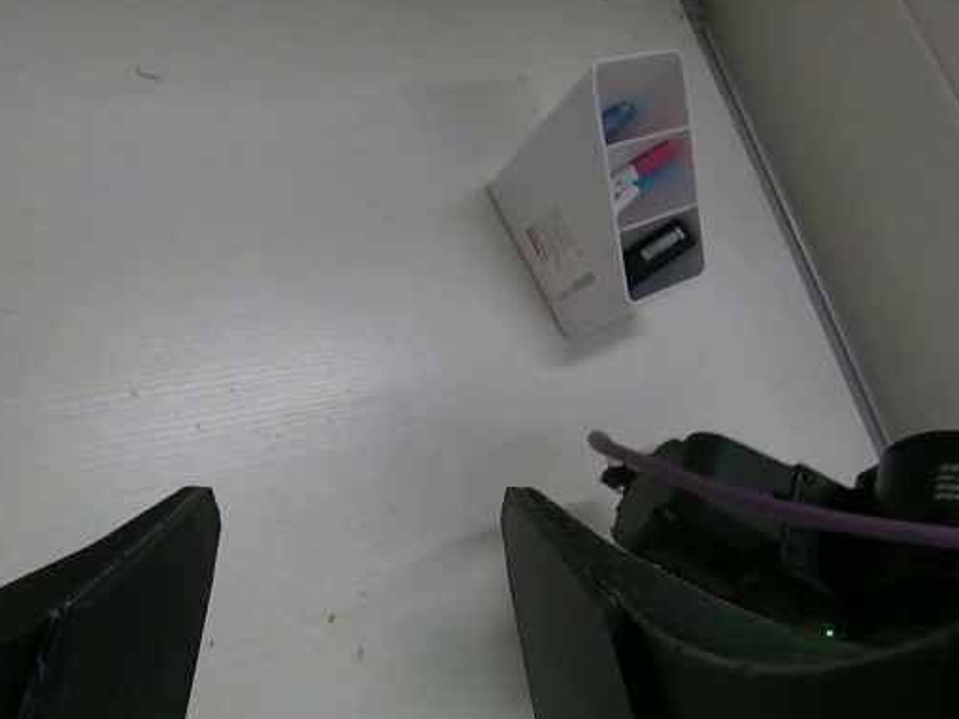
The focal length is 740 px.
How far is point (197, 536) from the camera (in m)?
0.132
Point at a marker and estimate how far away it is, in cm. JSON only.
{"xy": [652, 161], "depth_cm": 52.9}
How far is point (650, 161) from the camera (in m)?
0.528
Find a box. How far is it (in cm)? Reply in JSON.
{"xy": [552, 193], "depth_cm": 52.5}
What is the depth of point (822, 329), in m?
0.711
